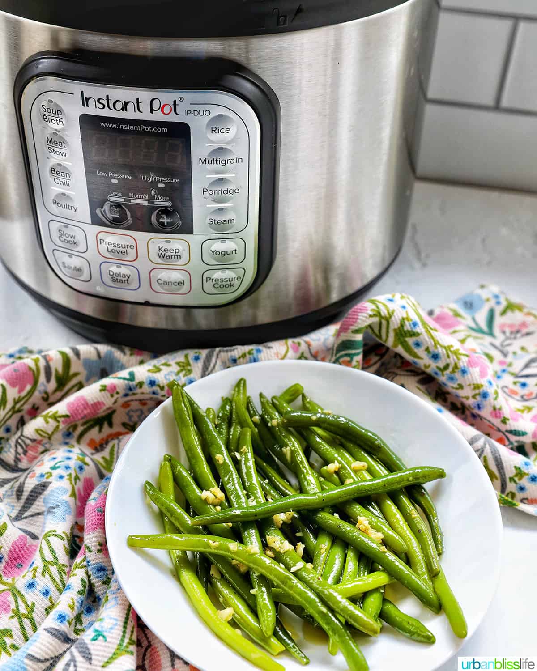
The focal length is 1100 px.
The digital display screen at column 137, row 173 appears at a camera distance of 59 cm.
Of point column 232, row 324 and the green bean at column 324, row 496, the shallower in depth is the green bean at column 324, row 496.
In camera coordinates, the pressure cooker control panel at column 145, row 188 has a depth of 60 cm.
Looking through the camera, point column 326, row 225 is about 64 cm away.
